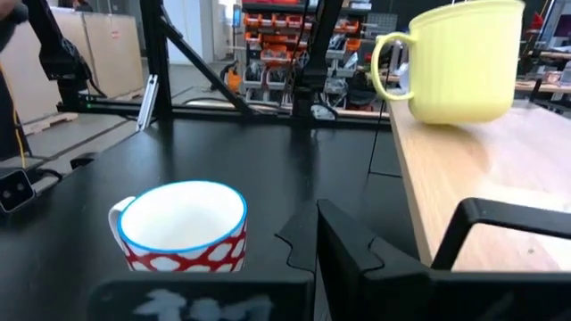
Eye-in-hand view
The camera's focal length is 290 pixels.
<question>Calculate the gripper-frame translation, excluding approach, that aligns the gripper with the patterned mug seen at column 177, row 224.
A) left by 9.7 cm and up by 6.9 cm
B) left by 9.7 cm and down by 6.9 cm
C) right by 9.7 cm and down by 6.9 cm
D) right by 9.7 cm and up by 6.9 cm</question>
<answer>B) left by 9.7 cm and down by 6.9 cm</answer>
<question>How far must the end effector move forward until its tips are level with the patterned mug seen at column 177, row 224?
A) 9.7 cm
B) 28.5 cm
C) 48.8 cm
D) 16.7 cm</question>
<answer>A) 9.7 cm</answer>
